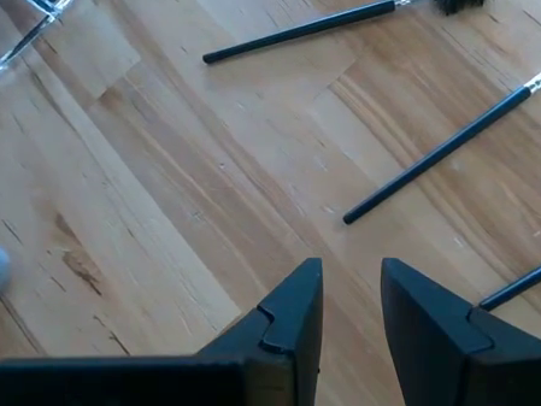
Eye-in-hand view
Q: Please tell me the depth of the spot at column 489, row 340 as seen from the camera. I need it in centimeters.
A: About 5.7 cm from the camera.
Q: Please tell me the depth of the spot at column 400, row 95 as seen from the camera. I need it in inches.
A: I'd say 7.4 in.
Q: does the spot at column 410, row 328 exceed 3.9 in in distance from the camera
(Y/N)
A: N
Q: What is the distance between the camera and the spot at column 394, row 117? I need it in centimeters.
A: It's 18.6 cm away.
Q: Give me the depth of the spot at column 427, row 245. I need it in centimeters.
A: Somewhere near 17.1 cm.
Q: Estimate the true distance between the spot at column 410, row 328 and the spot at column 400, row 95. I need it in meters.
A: About 0.140 m.
